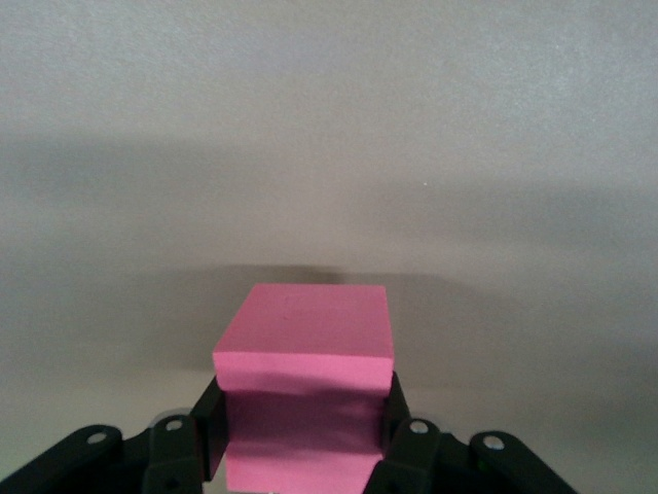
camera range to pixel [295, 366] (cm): 12.9
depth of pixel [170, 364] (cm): 24.7
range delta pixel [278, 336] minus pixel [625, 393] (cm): -11.2
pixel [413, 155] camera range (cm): 20.5
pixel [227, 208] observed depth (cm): 21.5
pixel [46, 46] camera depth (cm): 19.0
